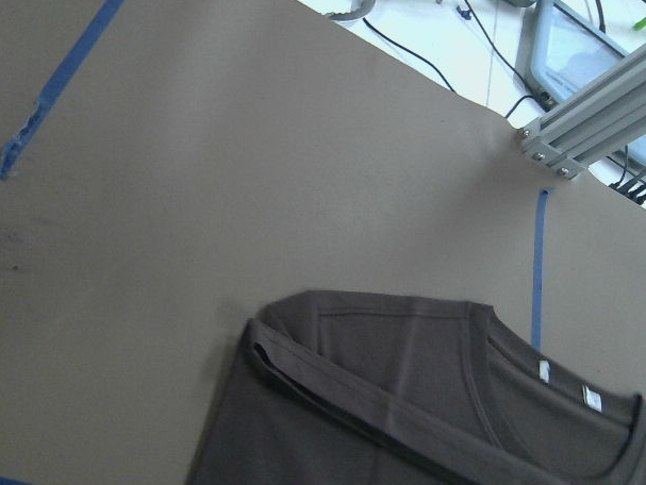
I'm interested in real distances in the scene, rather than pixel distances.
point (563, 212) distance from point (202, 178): 0.353 m
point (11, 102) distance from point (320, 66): 0.231 m
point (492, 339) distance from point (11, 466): 0.325 m
